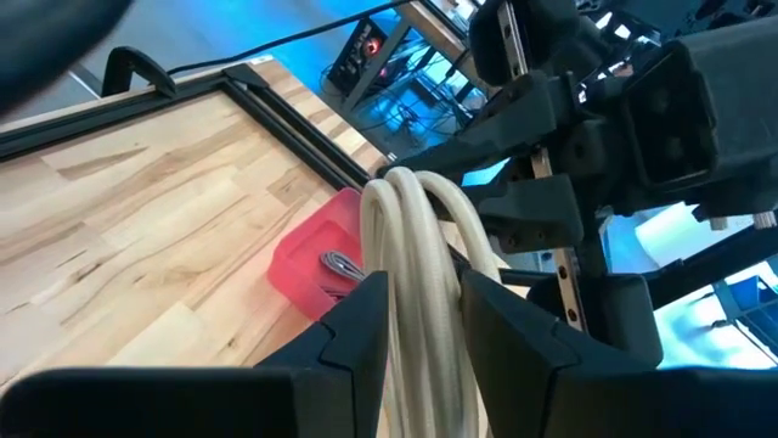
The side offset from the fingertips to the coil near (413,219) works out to 0.4 cm to the left.
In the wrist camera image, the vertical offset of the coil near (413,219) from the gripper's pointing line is 1.6 cm up.
